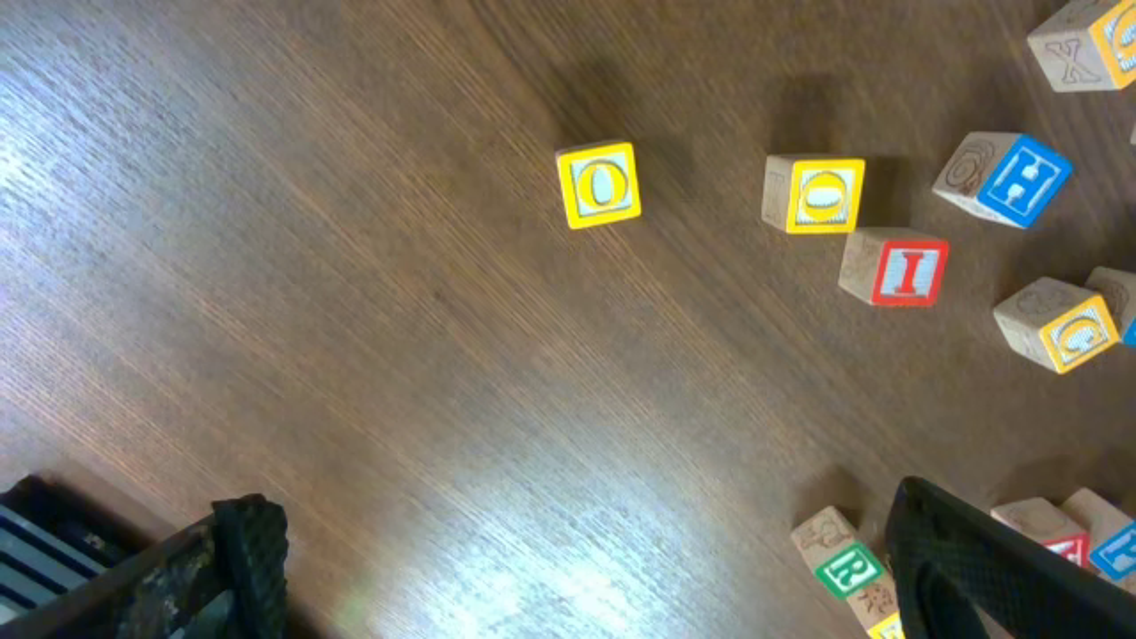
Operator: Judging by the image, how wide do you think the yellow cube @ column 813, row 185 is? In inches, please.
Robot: 1.5
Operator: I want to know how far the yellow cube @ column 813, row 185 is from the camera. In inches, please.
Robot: 9.3
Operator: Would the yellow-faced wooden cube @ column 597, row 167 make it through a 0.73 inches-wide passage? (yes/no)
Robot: No
